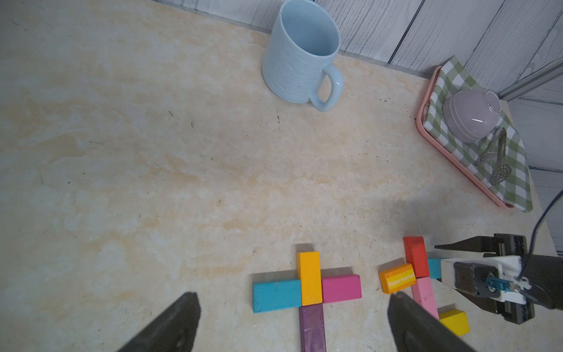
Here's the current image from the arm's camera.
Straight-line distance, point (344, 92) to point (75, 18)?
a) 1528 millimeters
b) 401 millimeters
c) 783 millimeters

b

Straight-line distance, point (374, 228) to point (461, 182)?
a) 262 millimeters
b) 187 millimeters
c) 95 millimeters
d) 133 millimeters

a

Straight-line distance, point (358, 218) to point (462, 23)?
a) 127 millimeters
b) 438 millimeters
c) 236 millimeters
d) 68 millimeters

b

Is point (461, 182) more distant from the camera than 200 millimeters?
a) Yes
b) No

a

